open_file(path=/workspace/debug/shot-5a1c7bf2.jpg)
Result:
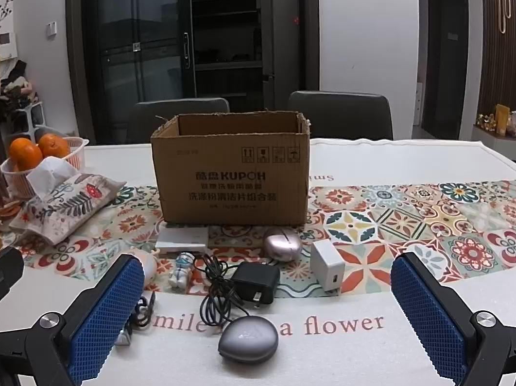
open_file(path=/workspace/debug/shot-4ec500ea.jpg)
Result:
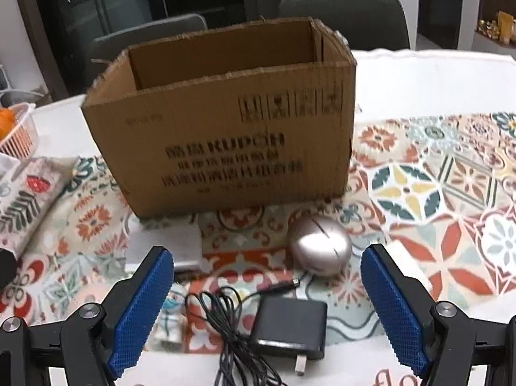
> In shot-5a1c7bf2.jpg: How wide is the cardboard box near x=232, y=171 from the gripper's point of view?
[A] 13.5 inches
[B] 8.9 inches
[B]
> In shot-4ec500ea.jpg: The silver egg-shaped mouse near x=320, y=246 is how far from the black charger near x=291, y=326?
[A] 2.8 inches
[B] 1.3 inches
[A]
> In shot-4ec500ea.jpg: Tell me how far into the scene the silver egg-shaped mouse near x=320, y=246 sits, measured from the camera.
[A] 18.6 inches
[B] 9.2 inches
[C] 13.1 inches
[B]
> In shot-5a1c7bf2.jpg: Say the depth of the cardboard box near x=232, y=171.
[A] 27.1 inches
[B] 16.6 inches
[B]
